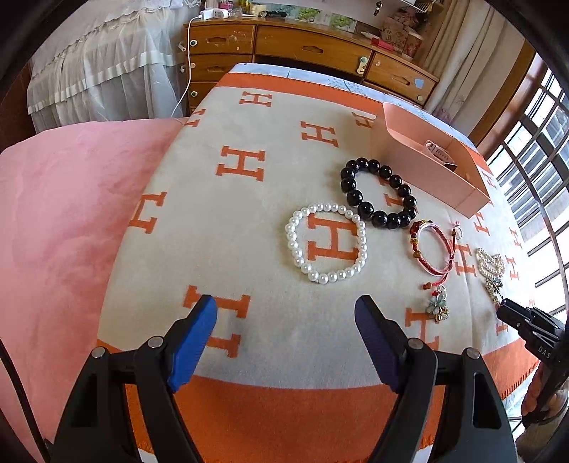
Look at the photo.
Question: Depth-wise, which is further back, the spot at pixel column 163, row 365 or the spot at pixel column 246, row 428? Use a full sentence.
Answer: Between the spot at pixel column 163, row 365 and the spot at pixel column 246, row 428, the greater distance from the camera belongs to the spot at pixel column 246, row 428.

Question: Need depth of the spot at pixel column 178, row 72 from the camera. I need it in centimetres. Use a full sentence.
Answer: Along the camera's viewing axis, the spot at pixel column 178, row 72 is 76.4 cm out.

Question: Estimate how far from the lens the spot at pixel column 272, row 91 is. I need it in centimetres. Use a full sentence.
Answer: In this image, the depth of the spot at pixel column 272, row 91 is roughly 29.4 cm.

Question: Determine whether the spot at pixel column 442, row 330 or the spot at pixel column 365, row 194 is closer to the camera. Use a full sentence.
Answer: When the spot at pixel column 442, row 330 and the spot at pixel column 365, row 194 are compared by distance to the camera, the closer is the spot at pixel column 442, row 330.

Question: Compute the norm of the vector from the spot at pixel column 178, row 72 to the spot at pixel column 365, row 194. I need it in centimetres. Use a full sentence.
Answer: The spot at pixel column 178, row 72 and the spot at pixel column 365, row 194 sit about 115.3 cm from each other.

